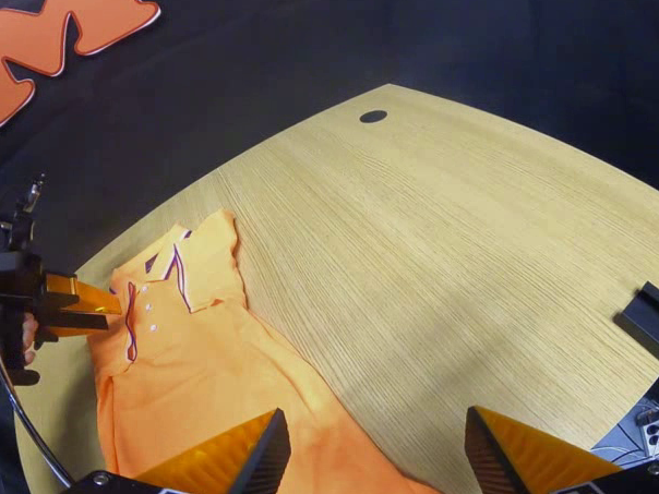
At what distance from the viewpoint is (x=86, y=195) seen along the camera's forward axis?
1.817 ft

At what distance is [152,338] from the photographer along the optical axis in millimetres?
376

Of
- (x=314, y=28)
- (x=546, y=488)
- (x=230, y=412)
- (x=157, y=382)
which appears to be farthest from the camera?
(x=314, y=28)

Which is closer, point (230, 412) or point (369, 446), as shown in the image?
point (369, 446)

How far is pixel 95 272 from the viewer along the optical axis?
0.585 m

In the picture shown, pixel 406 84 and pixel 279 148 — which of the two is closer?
pixel 279 148

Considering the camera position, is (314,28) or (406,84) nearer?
(314,28)

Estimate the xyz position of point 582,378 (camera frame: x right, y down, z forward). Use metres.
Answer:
(0.185, 0.109, 0.191)

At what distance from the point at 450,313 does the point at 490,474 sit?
200mm

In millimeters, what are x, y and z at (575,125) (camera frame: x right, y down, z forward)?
(526, -318, 587)

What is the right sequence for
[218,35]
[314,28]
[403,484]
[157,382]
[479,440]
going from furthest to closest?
[314,28]
[218,35]
[157,382]
[403,484]
[479,440]

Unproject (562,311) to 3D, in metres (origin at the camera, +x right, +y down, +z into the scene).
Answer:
(0.190, 0.057, 0.236)

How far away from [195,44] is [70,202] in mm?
399

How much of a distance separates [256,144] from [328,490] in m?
0.670

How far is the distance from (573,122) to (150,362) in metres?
0.902

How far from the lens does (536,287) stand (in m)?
0.261

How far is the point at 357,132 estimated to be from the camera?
1.897 feet

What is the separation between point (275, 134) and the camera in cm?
68.4

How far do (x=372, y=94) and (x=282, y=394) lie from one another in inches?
26.90

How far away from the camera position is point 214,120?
0.597 metres

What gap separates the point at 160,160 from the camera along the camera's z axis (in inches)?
23.58

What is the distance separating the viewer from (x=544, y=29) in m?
0.454

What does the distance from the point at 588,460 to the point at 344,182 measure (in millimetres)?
450
